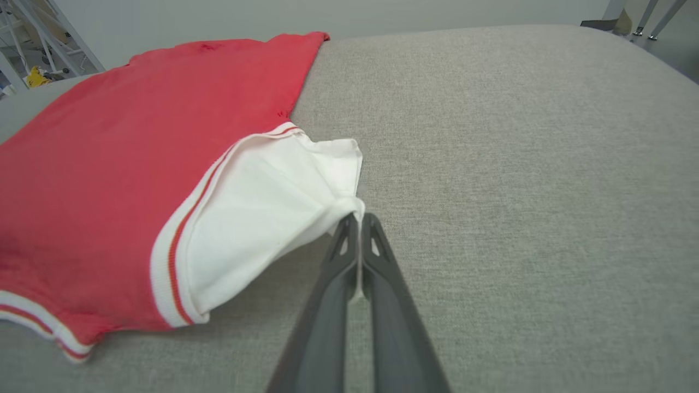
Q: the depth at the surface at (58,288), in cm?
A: ~15.0 centimeters
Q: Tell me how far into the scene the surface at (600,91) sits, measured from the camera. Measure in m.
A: ~0.219 meters
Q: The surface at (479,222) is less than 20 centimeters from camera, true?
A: yep
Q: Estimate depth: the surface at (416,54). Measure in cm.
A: ~28.9 centimeters
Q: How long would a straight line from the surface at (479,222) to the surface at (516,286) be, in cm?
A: ~3.7 centimeters
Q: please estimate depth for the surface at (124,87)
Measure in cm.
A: ~30.3 centimeters
